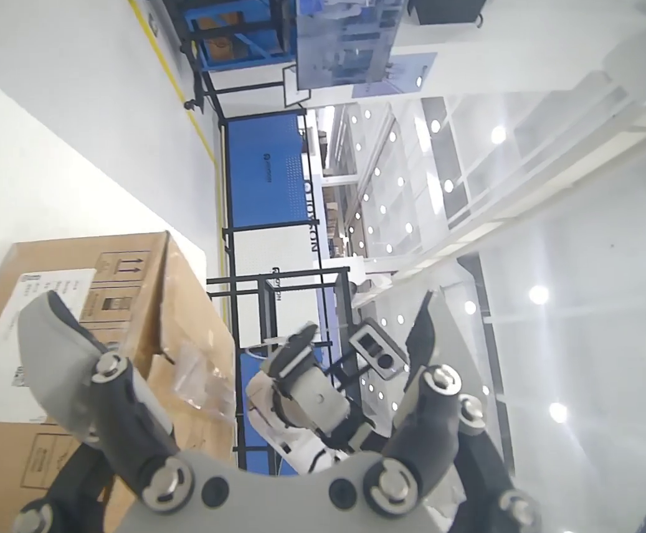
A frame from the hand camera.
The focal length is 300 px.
Q: Find which of the spot at (x=241, y=128) and the spot at (x=143, y=20) lies farther from the camera.
A: The spot at (x=241, y=128)
Q: Find which of the spot at (x=182, y=178) and the spot at (x=237, y=268) lies farther from the camera.
A: The spot at (x=237, y=268)
Q: Next, the distance between the spot at (x=143, y=20) and the spot at (x=182, y=178). I need it in meters.
A: 1.06 metres
